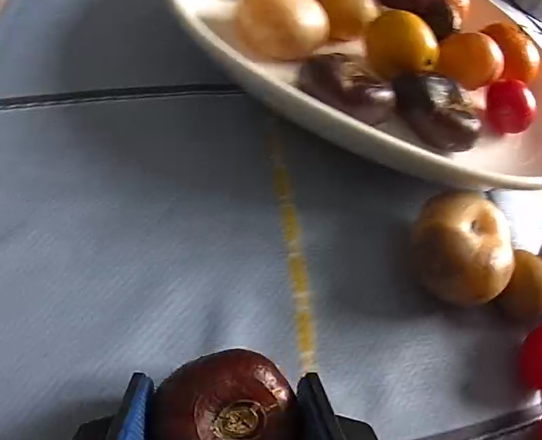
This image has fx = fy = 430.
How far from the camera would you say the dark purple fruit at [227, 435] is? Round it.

About 10cm from the camera.

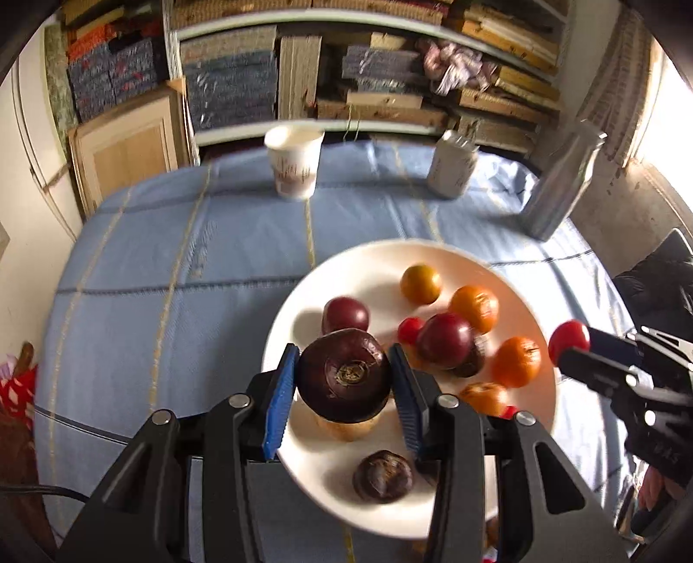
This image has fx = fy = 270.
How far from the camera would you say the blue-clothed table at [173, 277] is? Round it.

About 25cm from the camera.

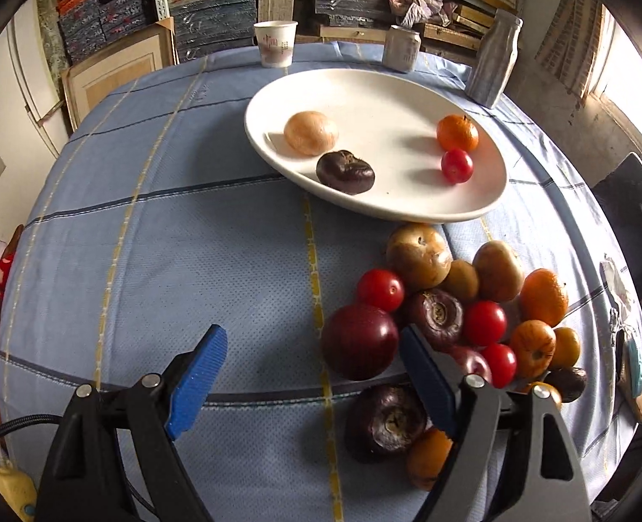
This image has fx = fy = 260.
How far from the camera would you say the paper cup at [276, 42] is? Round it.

About 30cm from the camera.

